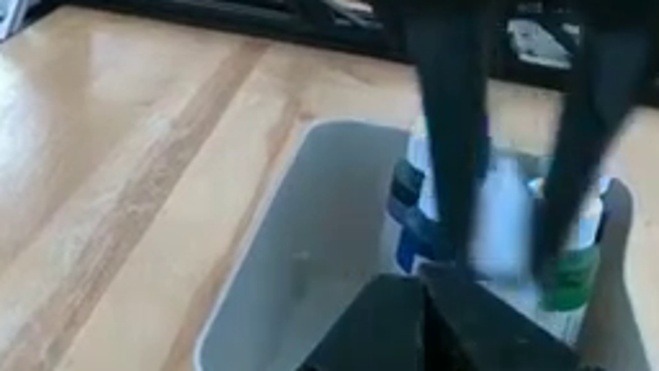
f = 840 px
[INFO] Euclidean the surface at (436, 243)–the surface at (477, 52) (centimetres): 12.0
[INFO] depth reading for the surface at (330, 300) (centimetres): 38.1
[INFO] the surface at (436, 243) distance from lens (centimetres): 29.9
